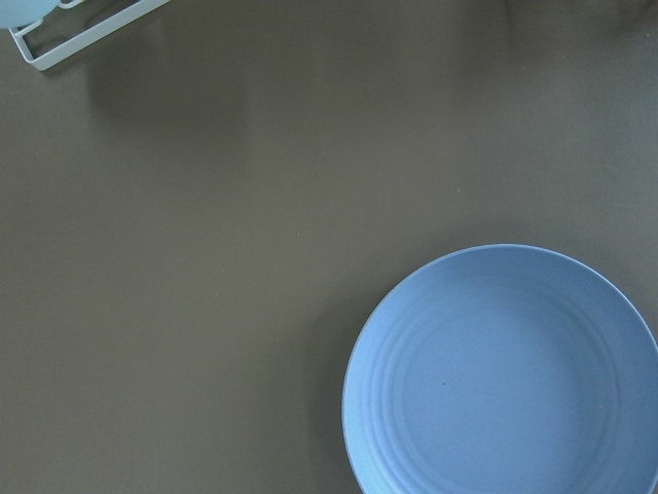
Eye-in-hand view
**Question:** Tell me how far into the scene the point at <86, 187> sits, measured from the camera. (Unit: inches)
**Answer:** 14.1 in

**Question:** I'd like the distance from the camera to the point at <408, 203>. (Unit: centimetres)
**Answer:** 36.0 cm

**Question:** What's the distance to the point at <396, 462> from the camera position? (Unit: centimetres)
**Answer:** 33.9 cm

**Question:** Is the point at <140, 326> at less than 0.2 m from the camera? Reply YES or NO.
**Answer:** NO

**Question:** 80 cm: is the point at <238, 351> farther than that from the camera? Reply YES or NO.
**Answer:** NO

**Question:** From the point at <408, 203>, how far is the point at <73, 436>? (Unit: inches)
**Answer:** 11.8 in

